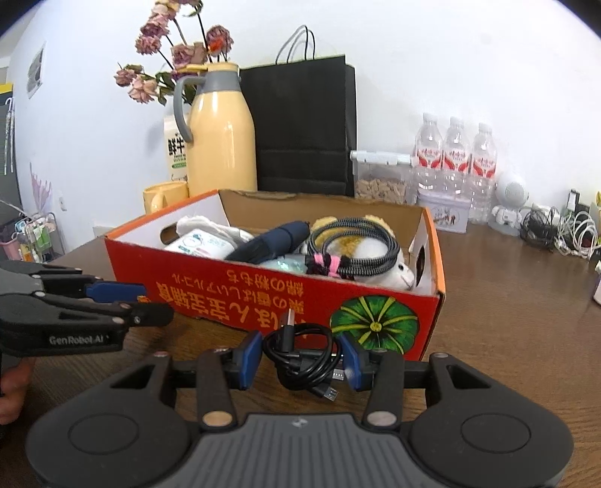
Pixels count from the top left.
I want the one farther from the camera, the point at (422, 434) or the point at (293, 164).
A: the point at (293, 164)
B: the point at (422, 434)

A: the point at (293, 164)

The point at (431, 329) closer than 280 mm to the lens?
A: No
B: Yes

B: Yes

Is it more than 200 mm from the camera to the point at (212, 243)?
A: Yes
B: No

A: Yes

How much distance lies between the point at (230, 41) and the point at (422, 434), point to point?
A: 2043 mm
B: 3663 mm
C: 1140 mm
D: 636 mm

D: 636 mm

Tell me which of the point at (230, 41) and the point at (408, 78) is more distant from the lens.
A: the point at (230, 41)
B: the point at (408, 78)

B: the point at (408, 78)

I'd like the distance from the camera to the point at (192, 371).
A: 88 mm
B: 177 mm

A: 88 mm

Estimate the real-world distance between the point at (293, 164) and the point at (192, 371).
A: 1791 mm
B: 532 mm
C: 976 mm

B: 532 mm

